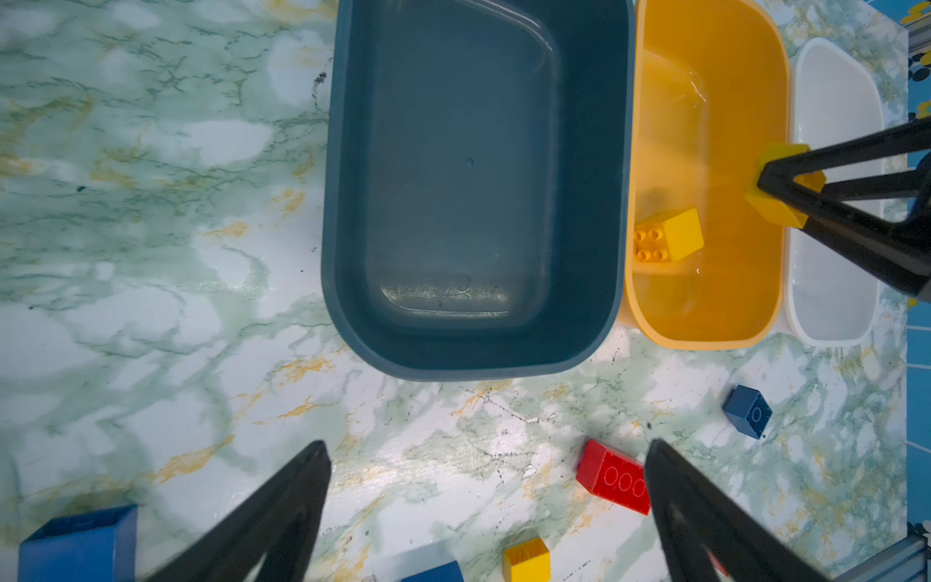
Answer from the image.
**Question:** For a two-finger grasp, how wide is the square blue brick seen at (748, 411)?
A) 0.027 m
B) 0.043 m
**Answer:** B)

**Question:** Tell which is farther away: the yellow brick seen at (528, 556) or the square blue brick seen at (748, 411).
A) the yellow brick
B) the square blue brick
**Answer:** B)

